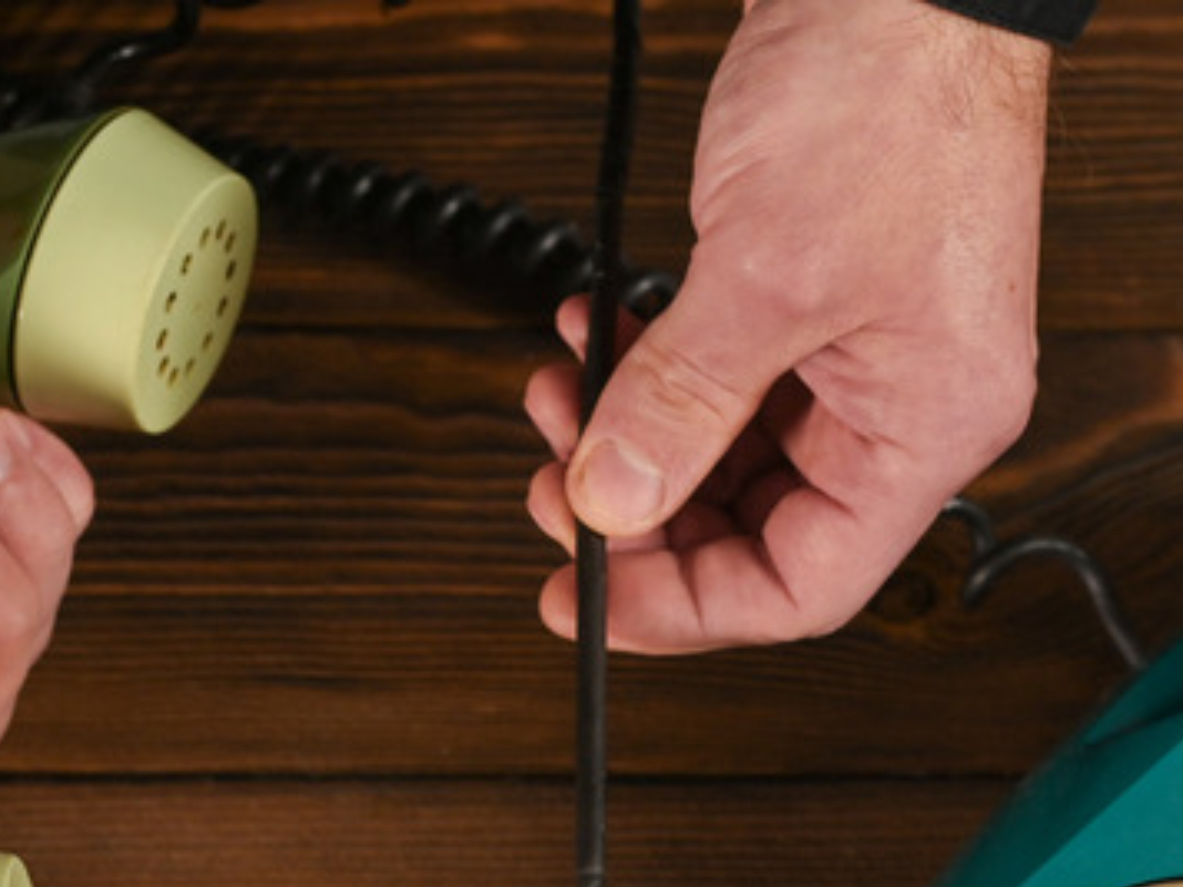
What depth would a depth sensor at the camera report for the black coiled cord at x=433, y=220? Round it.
About 62 centimetres.
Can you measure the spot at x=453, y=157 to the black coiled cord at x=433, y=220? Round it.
About 3 centimetres.
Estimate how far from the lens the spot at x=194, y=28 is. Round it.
About 63 centimetres.
